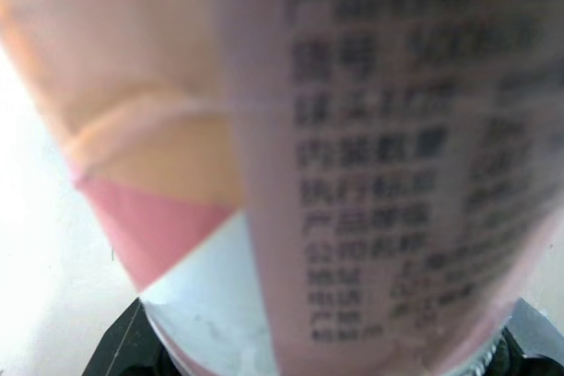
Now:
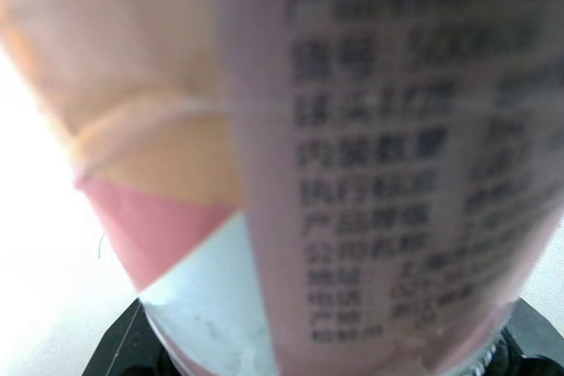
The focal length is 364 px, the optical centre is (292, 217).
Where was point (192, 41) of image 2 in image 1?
[196, 42]
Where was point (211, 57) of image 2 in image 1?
[215, 58]
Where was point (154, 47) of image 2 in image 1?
[159, 48]
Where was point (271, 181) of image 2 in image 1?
[274, 180]
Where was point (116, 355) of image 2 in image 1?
on the gripper
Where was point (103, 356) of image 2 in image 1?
on the gripper
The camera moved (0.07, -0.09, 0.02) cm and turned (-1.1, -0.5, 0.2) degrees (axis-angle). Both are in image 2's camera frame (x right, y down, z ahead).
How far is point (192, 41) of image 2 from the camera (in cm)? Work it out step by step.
In image 1: (196, 42)
Lens distortion: small
Without the rotation = (196, 42) rotated by (1.1, 0.5, -0.2) degrees = (198, 34)
Parallax in y = 34 - 41 = -7 px, too small to triangulate
Depth by eye: about 4.3 cm
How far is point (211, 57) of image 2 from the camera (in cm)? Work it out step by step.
In image 1: (215, 58)
Lens distortion: small
Without the rotation = (215, 58) rotated by (1.1, 0.5, -0.2) degrees = (217, 50)
Parallax in y = 50 - 57 = -7 px, too small to triangulate
Depth by eye: about 4.3 cm
